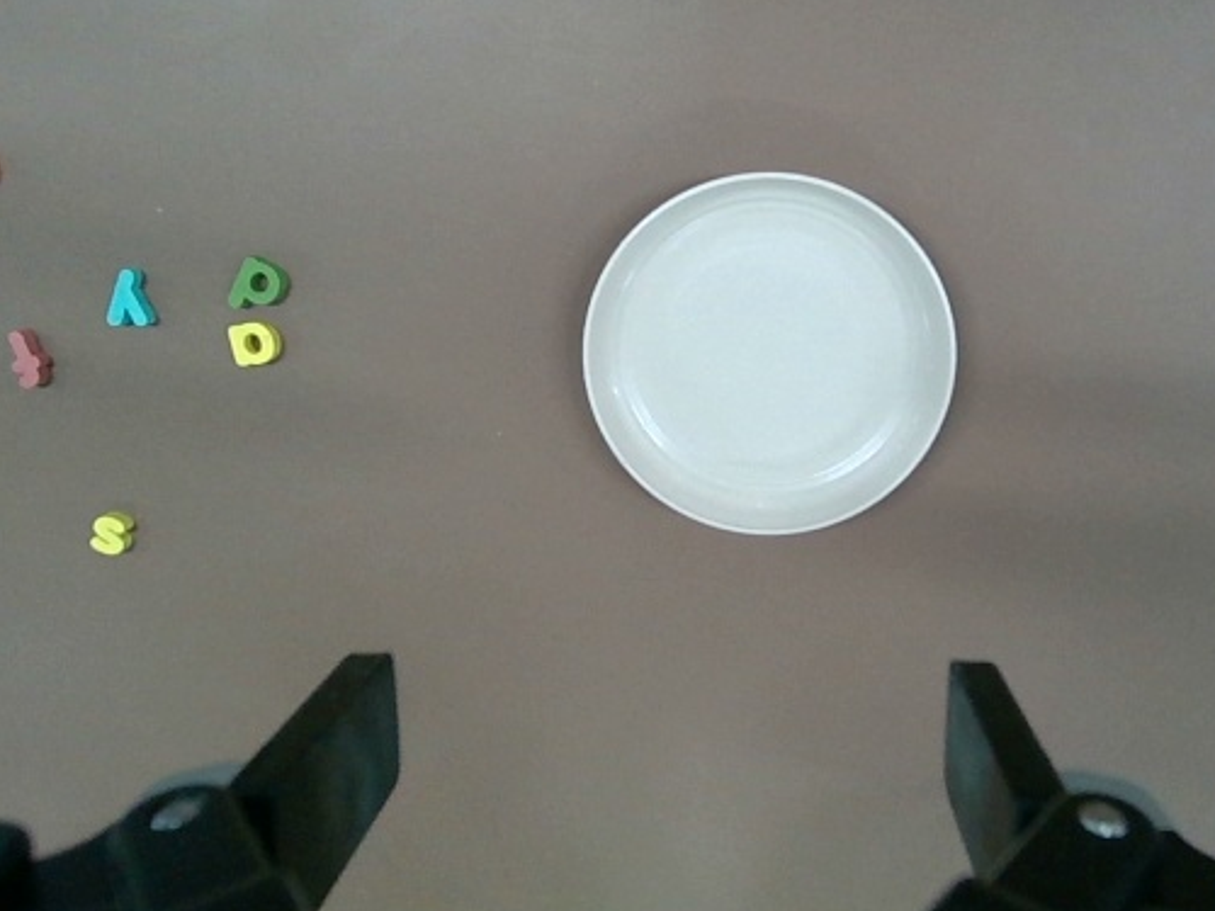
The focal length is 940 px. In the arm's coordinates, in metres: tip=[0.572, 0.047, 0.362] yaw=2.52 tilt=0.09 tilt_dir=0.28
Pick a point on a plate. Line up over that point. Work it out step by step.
Plate: pixel (771, 341)
Going straight down, the gripper lands at: (751, 326)
Gap right in the image ≈ 0.011 m
Gap up in the image ≈ -0.008 m
Image right, in the arm's axes = (cos(yaw), sin(yaw)) = (cos(2.52), sin(2.52)) = (-0.813, 0.582)
Image up, in the arm's axes = (-sin(yaw), cos(yaw)) = (-0.582, -0.813)
Move = gap right * image right + gap up * image up = 0.011 * (-0.813, 0.582) + (-0.008) * (-0.582, -0.813) = (-0.004, 0.013) m
Goal = tip + move = (0.572, 0.047) + (-0.004, 0.013) = (0.568, 0.060) m
Length of the move = sqrt((-0.004)^2 + 0.013^2) = 0.014 m
Lined up before moving (within 0.02 m)? 0.014 < 0.02, so yes
